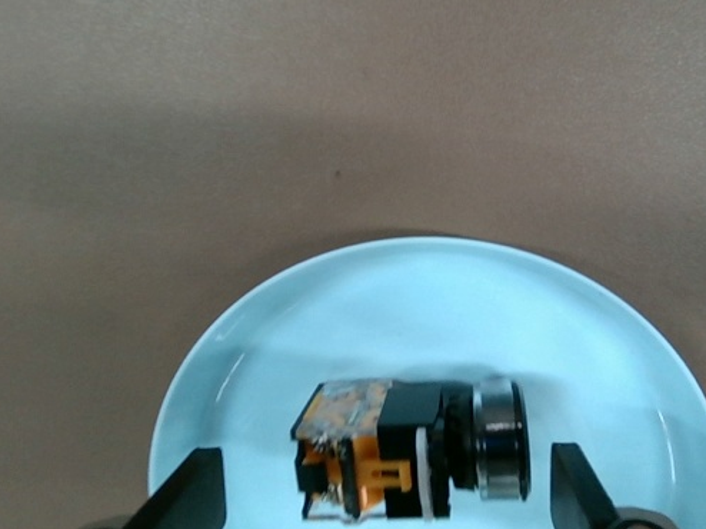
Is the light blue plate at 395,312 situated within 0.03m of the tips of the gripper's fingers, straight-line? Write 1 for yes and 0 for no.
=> 0
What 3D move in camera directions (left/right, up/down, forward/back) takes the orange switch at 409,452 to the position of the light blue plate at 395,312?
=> left by 0.006m, then up by 0.035m, then forward by 0.029m
